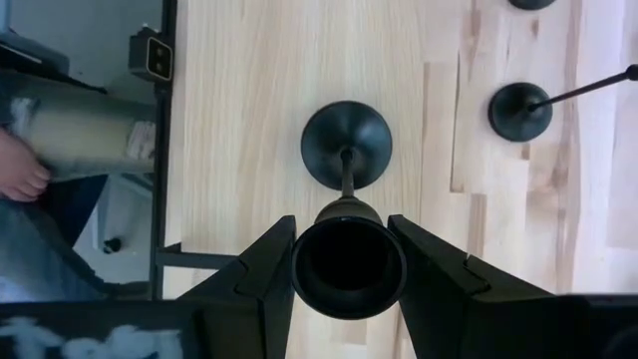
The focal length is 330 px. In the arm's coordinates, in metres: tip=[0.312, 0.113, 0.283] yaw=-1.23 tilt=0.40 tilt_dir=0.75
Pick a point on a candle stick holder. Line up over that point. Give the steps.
Candle stick holder: pixel (346, 261)
Spot straight below the gripper: (348, 233)
Error right in the image ≈ 0.001 m
Error up in the image ≈ -0.007 m
Image right, in the arm's axes = (cos(yaw), sin(yaw)) = (cos(-1.23), sin(-1.23)) = (0.334, -0.942)
Image up, in the arm's axes = (-sin(yaw), cos(yaw)) = (0.942, 0.334)
Move = error right × image right + error up × image up = 0.001 × (0.334, -0.942) + (-0.007) × (0.942, 0.334) = (-0.006, -0.003) m
Goal = tip + move = (0.312, 0.113) + (-0.006, -0.003) = (0.306, 0.110) m
Distance to move = √((-0.006)² + (-0.003)²) = 0.007 m
Lined up already (within 0.02 m)? 0.007 < 0.02, so yes
